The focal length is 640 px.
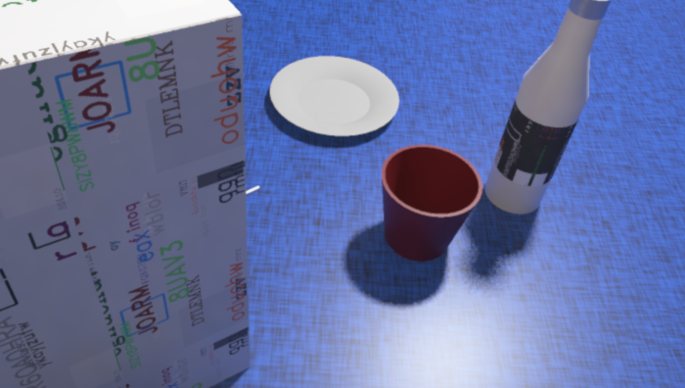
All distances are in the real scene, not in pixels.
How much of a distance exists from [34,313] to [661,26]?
940mm

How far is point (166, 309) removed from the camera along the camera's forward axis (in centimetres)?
39.2

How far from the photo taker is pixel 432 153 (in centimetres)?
59.0

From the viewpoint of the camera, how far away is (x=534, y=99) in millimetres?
554

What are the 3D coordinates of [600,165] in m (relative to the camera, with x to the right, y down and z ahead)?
(0.291, -0.033, 0.710)

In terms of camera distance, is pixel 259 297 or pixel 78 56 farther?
pixel 259 297

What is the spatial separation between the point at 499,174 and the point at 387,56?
0.268 metres

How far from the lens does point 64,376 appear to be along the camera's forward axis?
38.1 cm

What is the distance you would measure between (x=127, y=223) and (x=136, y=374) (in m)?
0.141

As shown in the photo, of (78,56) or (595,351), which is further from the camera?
(595,351)

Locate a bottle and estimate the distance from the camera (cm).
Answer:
[547, 107], 55.0 cm

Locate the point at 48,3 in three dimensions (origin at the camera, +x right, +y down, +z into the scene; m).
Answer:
(-0.123, -0.080, 0.271)

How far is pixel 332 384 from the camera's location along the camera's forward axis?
498mm

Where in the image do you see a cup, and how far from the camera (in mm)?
[430, 192], 614 mm

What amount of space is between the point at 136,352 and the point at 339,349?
173mm

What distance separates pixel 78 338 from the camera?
365mm

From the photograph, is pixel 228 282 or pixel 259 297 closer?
pixel 228 282

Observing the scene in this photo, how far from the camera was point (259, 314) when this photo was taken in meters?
0.536

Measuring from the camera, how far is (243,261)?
1.323 feet

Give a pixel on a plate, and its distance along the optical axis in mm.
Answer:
(334, 95), 747 mm
